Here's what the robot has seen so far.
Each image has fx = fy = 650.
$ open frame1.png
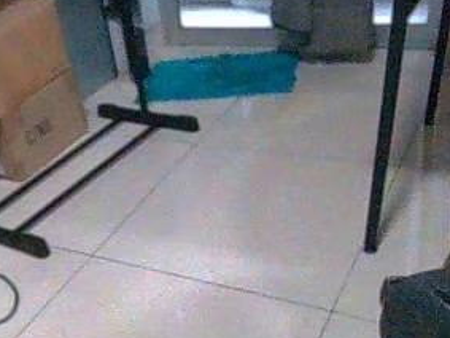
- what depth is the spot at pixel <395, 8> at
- Its depth is about 1.12 metres.
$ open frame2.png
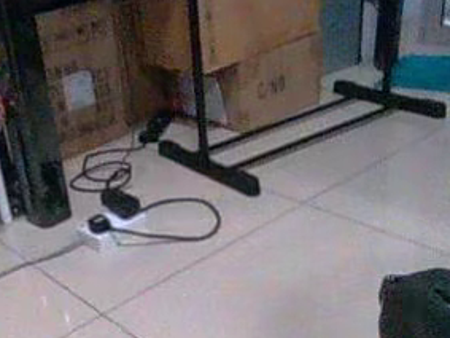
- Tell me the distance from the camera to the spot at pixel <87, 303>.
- 1.17 metres, roughly.
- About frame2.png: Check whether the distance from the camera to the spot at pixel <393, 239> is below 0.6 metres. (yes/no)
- No
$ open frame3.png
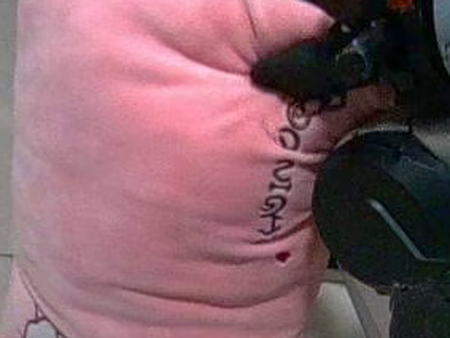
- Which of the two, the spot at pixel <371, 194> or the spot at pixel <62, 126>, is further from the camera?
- That's the spot at pixel <62, 126>.
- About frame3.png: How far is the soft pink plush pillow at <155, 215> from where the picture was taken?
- Maybe 0.41 metres.
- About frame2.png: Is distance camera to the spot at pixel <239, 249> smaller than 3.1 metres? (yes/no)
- Yes
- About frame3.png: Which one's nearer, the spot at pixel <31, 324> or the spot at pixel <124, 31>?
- Going with the spot at pixel <124, 31>.
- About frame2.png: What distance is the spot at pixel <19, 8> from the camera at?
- It's roughly 1.28 metres from the lens.
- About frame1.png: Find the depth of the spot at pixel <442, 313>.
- 0.09 metres from the camera.
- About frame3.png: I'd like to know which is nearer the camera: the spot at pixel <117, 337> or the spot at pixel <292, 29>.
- The spot at pixel <292, 29>.
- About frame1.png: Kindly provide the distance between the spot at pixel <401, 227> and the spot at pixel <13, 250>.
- roughly 0.87 metres
